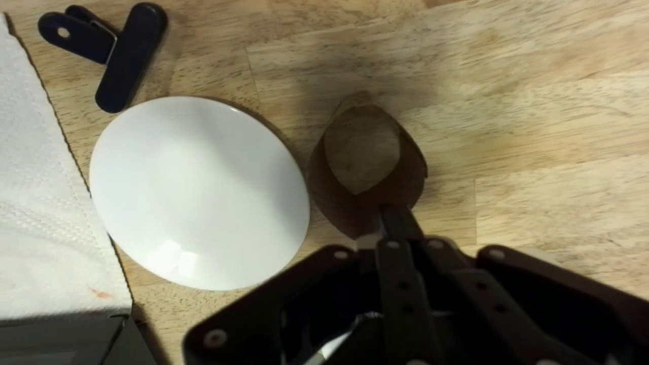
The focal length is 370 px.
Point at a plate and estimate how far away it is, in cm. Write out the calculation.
Location: (197, 192)
Edge pixels: (100, 136), (298, 249)
Apparent size = sqrt((298 - 100)^2 + (249 - 136)^2) = 228 px
True size: about 17.1 cm
Distance = focal length * true size / apparent size = 370 * 17.1 / 228 = 27.8 cm
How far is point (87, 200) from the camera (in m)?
0.32
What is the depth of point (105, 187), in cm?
29.0
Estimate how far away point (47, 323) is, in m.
0.36
